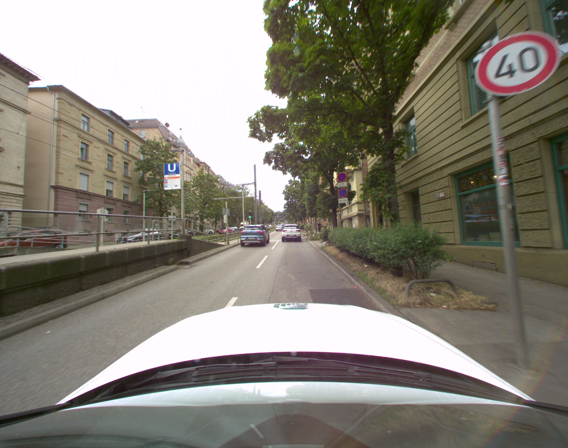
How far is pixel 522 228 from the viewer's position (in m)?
4.86

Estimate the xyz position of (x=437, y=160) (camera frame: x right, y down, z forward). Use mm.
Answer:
(5341, -2189, 7570)

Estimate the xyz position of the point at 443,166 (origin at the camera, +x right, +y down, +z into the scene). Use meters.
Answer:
(5.30, -1.89, 7.23)

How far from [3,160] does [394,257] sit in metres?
29.1

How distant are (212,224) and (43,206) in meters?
31.4

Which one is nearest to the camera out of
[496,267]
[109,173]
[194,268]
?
[496,267]

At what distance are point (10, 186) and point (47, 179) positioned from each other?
4.20 metres

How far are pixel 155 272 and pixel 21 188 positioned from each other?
75.5ft

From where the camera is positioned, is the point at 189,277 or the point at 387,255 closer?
the point at 387,255

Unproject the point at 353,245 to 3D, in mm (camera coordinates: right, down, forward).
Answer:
(1823, 624, 5900)

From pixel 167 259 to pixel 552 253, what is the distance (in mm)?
10236

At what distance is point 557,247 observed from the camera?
4.34m

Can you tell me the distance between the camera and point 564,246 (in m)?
4.27

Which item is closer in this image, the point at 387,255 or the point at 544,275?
the point at 387,255

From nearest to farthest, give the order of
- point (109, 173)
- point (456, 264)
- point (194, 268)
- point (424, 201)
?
point (456, 264) → point (194, 268) → point (424, 201) → point (109, 173)

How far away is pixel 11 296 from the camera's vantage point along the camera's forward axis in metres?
3.37

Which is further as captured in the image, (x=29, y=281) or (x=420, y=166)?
(x=420, y=166)

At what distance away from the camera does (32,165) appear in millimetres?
21575

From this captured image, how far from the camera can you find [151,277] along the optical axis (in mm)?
6065

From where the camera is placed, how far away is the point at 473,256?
614 centimetres

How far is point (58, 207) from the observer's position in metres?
21.3

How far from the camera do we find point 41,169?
21.5 meters

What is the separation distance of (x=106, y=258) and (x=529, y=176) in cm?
979
